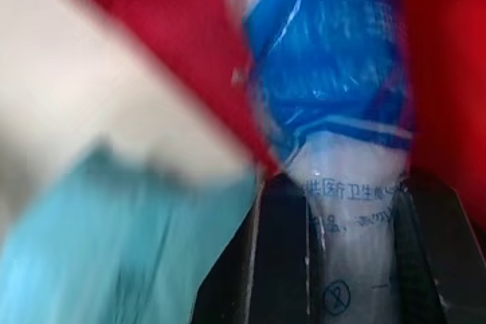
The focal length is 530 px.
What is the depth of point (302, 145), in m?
0.08
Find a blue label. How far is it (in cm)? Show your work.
Pixel: (325, 31)
Edges: (255, 64), (400, 50)
Span in pixels = sqrt((400 - 255)^2 + (64 - 50)^2) = 146 px
True span ≈ 2.4 cm
Distance = focal length * true span / span in pixels = 530 * 2.4 / 146 = 8.7 cm
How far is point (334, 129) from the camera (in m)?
0.08
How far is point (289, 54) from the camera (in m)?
0.08
